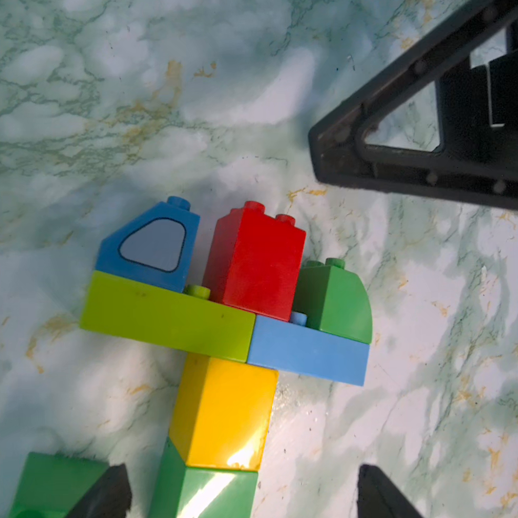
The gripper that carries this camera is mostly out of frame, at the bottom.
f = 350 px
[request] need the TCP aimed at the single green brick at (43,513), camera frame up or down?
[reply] down
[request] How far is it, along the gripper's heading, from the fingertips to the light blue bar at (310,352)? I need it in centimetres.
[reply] 6.7 cm
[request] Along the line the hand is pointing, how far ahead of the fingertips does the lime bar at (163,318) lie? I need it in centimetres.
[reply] 5.0 cm
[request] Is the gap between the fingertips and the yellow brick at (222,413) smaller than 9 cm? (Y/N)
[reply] Y
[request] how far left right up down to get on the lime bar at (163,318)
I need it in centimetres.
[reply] 2.7 cm to the left and 1.9 cm up
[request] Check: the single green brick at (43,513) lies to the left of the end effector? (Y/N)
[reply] Y
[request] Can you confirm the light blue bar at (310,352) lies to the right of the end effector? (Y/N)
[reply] Y
